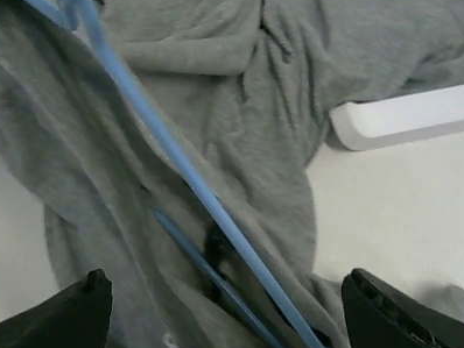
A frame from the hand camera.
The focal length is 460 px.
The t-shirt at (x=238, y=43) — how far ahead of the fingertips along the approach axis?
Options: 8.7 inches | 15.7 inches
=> 8.7 inches
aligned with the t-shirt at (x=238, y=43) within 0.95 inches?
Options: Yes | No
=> No
